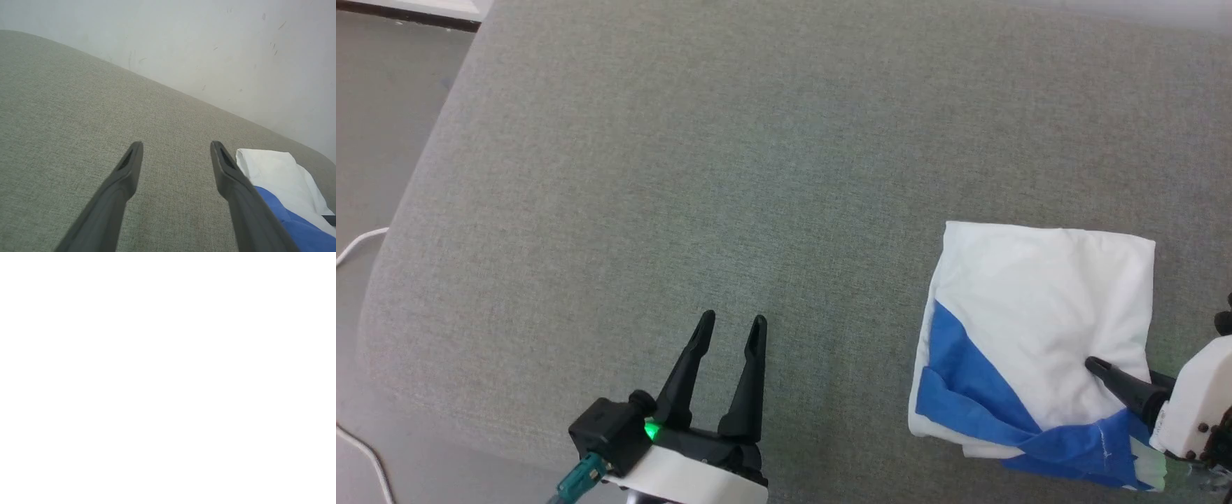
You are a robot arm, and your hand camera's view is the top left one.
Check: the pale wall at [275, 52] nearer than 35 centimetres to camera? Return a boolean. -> False
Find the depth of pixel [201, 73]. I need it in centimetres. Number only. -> 57.3
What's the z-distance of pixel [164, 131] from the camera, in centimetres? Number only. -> 27.2
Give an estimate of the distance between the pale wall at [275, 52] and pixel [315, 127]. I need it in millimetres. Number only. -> 392
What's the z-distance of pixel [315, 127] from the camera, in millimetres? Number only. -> 661
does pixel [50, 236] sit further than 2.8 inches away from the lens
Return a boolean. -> True
